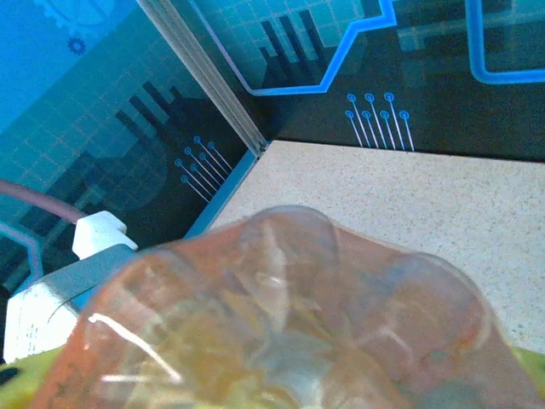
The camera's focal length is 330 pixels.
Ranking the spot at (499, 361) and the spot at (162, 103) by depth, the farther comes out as the spot at (162, 103).
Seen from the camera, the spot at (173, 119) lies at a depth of 74.8 centimetres.
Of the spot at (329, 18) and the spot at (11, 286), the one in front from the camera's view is the spot at (329, 18).
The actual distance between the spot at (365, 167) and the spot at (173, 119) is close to 43.4 centimetres.
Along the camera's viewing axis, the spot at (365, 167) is 66.1 centimetres out.
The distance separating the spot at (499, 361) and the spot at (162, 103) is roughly 76.3 centimetres.
